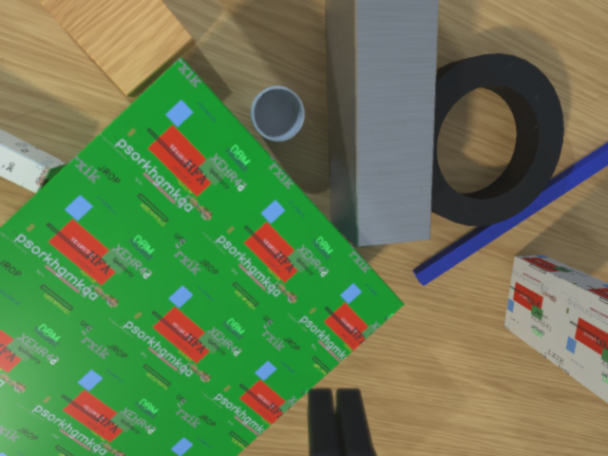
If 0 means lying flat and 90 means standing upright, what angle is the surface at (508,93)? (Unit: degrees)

89°

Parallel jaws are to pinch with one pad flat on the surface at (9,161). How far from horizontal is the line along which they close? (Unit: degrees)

90°

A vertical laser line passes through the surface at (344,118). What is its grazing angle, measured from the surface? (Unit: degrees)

0°

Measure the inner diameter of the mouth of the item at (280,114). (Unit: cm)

2.9 cm

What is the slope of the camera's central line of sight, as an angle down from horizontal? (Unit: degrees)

72°

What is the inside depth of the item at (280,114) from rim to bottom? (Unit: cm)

2.4 cm

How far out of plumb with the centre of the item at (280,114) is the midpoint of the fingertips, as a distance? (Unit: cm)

7.0 cm

